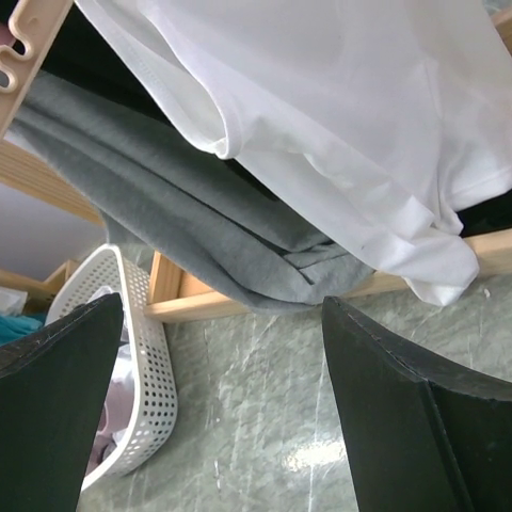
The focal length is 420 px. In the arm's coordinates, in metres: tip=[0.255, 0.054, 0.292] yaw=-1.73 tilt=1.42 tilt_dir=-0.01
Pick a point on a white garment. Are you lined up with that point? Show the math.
White garment: at (386, 116)
Spot straight below the gripper: (477, 400)
Offset right in the picture ≈ 0.034 m (as if seen from straight overhead; perspective puts the point's pixel left of the landing spot)
Offset up in the picture ≈ 0.152 m
Picture right, in the arm's axes = (cos(yaw), sin(yaw)) = (cos(-1.73), sin(-1.73)) = (-0.159, -0.987)
Picture up, in the arm's axes = (-sin(yaw), cos(yaw)) = (0.987, -0.159)
Move = offset right × picture right + offset up × picture up = 0.034 × (-0.159, -0.987) + 0.152 × (0.987, -0.159) = (0.145, -0.058) m
New position = tip + move = (0.255, 0.054) + (0.145, -0.058) = (0.400, -0.004) m
Length of the move = √(0.145² + (-0.058)²) = 0.156 m
Lined up (within 0.02 m)? 0.156 ≥ 0.02, so no
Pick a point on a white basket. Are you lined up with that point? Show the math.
White basket: at (154, 415)
Spot straight below the gripper: (477, 400)
Offset right in the picture ≈ -0.350 m
Offset up in the picture ≈ 0.010 m (as if seen from straight overhead; perspective puts the point's pixel below the landing spot)
Picture right, in the arm's axes = (cos(yaw), sin(yaw)) = (cos(-1.73), sin(-1.73)) = (-0.159, -0.987)
Picture up, in the arm's axes = (-sin(yaw), cos(yaw)) = (0.987, -0.159)
Move = offset right × picture right + offset up × picture up = -0.350 × (-0.159, -0.987) + 0.010 × (0.987, -0.159) = (0.066, 0.344) m
New position = tip + move = (0.255, 0.054) + (0.066, 0.344) = (0.321, 0.398) m
Length of the move = √(0.066² + 0.344²) = 0.350 m
Lined up (within 0.02 m)? 0.350 ≥ 0.02, so no
